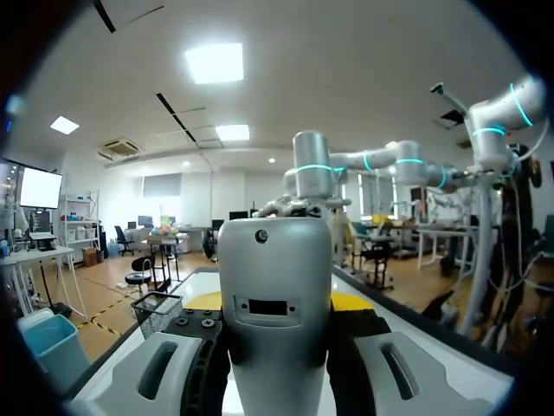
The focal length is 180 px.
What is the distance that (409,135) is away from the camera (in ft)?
9.412

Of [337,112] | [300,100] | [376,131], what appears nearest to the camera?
[300,100]

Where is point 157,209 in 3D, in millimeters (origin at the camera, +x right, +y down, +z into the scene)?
(-3704, -155, 4566)

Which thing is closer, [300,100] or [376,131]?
[300,100]

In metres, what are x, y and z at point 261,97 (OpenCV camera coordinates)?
(-0.270, -1.611, 2.150)

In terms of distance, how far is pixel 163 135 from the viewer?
2.783 m

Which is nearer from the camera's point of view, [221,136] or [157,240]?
[157,240]

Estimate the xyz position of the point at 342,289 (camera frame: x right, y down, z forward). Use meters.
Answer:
(0.203, 0.249, 0.554)

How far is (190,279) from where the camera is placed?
2.086 feet

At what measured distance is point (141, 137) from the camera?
2.592 m

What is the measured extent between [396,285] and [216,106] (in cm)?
363.7

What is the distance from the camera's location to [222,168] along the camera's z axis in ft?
16.242

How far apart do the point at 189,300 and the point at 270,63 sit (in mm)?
2155

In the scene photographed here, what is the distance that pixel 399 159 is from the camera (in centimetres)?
61.0

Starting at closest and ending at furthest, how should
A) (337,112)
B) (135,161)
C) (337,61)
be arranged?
(337,61), (337,112), (135,161)

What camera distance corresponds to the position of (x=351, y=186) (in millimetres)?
4846

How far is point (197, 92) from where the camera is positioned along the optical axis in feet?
5.959

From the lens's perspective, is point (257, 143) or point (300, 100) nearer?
point (300, 100)

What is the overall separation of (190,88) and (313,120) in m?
2.051

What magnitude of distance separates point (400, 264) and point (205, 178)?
5301 millimetres

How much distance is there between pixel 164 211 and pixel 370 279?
5.382 metres

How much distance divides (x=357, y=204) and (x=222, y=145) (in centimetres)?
383.9

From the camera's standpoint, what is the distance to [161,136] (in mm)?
2801
